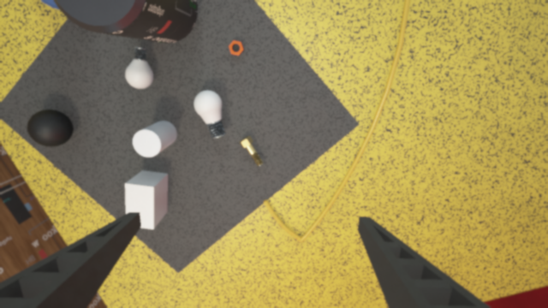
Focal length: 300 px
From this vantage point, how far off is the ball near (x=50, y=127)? 0.307 m
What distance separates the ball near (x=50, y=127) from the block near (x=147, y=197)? 0.118 m
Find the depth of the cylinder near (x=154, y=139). 0.295 m
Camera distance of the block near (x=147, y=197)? 0.321 m
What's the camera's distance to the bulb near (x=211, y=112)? 0.307 m
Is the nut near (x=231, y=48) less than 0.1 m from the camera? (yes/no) no
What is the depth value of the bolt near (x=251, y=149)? 0.333 m
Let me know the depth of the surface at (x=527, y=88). 0.314 m
